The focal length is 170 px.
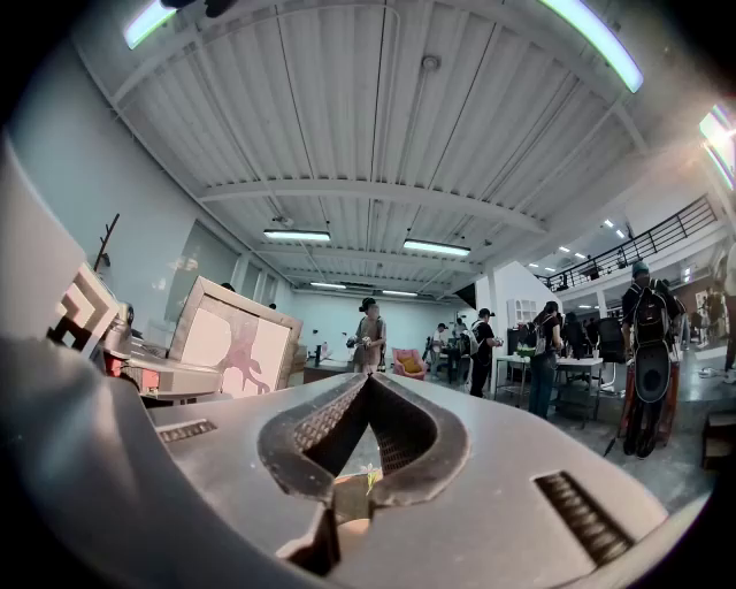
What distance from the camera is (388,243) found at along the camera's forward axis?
135.99 inches

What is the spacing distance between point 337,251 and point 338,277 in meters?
1.195

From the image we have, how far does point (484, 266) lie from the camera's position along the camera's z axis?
3579 millimetres

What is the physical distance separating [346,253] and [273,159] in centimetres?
239.4

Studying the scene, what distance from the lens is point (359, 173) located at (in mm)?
1877

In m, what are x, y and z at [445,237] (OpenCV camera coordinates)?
(1.417, -0.958, 2.973)

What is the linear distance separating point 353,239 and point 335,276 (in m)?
1.732

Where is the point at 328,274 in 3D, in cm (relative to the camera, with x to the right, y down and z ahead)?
(-114.1, -44.8, 493.2)

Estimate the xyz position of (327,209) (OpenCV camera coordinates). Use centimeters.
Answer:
(-65.0, -127.4, 260.5)

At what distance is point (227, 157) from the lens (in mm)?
1537

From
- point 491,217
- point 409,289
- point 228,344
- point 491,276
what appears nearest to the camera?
point 228,344

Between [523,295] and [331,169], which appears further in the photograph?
[523,295]

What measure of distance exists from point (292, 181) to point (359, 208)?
1037mm

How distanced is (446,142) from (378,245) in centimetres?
239.5

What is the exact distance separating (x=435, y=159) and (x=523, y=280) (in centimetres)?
431.5

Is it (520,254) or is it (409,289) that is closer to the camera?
(520,254)

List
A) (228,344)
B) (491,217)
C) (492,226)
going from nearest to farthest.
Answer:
(228,344)
(491,217)
(492,226)

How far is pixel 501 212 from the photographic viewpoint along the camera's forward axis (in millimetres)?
1930

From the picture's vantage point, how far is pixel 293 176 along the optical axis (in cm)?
195.4

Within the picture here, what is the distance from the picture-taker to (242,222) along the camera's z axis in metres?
2.965

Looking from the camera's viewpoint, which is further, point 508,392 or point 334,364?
point 508,392

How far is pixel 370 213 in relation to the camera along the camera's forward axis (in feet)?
8.552

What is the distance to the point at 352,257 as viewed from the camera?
150.55 inches
